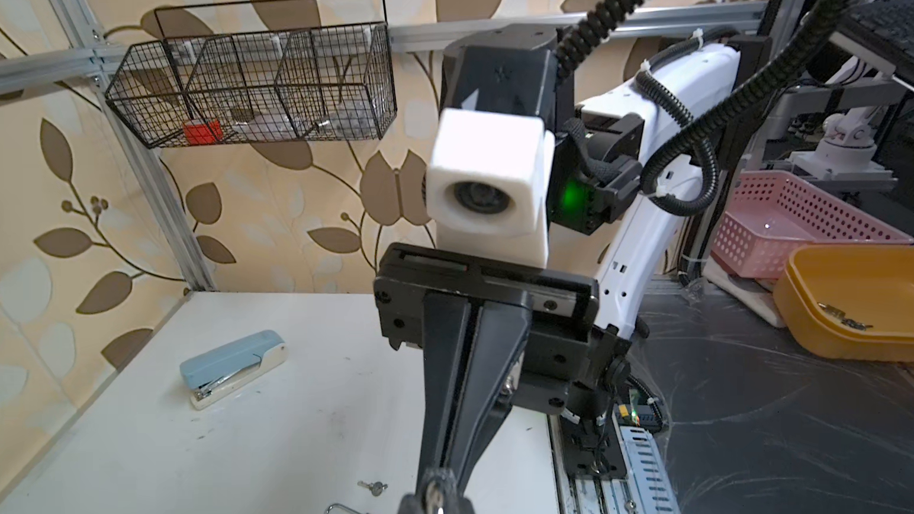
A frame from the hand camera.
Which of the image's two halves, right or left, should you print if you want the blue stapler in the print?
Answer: left
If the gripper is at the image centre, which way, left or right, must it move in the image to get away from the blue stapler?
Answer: right
